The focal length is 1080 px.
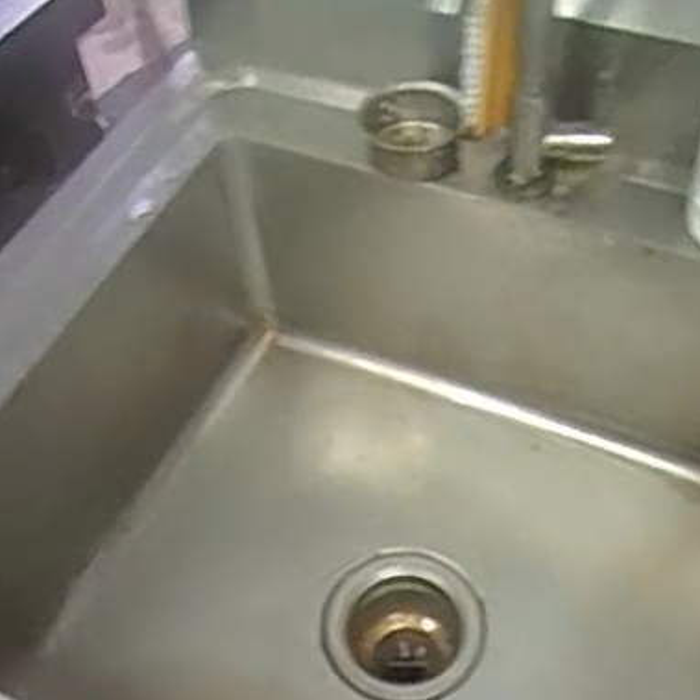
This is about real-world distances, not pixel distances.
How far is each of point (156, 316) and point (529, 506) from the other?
31.7 centimetres

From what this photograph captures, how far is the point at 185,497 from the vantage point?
32.57 inches

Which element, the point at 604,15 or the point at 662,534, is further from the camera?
the point at 662,534

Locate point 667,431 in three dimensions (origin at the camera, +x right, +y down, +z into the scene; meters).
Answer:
(0.236, 0.060, 0.808)

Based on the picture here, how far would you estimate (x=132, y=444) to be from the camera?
0.915 metres

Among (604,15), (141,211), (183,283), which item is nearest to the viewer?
(604,15)

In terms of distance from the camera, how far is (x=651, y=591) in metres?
0.764

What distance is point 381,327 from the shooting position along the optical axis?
886 mm

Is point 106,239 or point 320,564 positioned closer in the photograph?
point 106,239

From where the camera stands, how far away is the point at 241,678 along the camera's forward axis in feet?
2.398

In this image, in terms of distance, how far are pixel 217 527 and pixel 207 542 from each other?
1.3 centimetres

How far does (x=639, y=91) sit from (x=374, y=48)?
0.252 meters

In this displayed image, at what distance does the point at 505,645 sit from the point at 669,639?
4.44 inches

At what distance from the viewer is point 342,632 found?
29.96 inches

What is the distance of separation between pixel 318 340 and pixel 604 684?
0.351 metres

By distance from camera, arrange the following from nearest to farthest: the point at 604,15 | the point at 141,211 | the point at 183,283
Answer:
the point at 604,15
the point at 141,211
the point at 183,283

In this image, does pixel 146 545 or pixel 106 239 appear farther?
pixel 146 545

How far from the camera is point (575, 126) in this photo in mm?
670

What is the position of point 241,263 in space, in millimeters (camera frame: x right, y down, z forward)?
(-82, -66, 817)

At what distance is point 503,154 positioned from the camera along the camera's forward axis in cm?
71.5

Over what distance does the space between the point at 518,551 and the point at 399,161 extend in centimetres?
30.5

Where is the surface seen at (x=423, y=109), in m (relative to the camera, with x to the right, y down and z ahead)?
(0.051, -0.165, 0.740)

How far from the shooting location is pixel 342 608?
764mm
